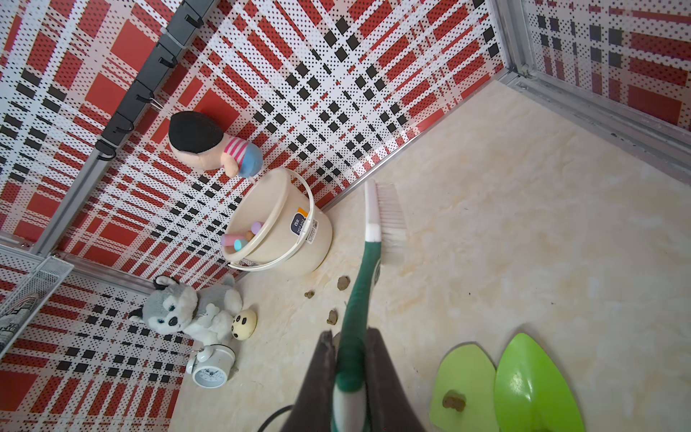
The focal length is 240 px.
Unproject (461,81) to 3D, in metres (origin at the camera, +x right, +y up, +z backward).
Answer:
(0.261, 0.281, -0.557)

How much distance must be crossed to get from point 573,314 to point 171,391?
3.335 feet

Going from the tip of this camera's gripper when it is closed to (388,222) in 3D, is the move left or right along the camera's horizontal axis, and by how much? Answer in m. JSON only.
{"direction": "right", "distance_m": 0.027}

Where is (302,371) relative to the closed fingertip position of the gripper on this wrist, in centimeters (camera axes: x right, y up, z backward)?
(-8.7, -23.2, -36.5)

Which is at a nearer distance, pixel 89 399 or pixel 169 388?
pixel 89 399

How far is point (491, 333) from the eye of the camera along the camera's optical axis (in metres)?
0.303

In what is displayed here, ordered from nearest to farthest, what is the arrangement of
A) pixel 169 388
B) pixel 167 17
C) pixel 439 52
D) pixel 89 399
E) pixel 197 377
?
1. pixel 167 17
2. pixel 439 52
3. pixel 197 377
4. pixel 89 399
5. pixel 169 388

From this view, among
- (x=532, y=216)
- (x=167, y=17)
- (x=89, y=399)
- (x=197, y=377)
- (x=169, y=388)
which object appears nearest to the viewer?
(x=532, y=216)

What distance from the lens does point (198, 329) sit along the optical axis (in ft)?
2.037

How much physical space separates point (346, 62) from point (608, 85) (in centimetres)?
44.9

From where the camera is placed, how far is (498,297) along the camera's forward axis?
317mm

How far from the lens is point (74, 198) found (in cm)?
56.5

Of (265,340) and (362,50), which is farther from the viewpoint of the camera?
(265,340)

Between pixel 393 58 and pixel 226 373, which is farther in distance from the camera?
pixel 226 373

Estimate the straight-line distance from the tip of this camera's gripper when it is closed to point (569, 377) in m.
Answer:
0.287

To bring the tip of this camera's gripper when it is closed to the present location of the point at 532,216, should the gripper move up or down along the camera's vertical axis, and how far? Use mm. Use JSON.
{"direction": "up", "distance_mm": 45}

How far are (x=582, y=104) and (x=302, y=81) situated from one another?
51.2 cm

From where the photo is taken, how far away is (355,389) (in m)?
0.074

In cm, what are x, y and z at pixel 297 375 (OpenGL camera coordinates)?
(-9.8, -29.3, -46.6)

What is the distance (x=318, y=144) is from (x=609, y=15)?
20.86 inches

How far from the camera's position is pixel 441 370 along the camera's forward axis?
0.312 meters

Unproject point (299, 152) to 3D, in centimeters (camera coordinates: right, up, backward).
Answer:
(-12.6, 14.7, -63.3)

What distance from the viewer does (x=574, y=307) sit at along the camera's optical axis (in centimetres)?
26.6

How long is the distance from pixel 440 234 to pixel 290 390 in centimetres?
38.9

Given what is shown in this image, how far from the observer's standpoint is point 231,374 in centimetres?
59.5

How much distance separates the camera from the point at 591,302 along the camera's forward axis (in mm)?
260

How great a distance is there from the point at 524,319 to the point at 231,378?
0.633 meters
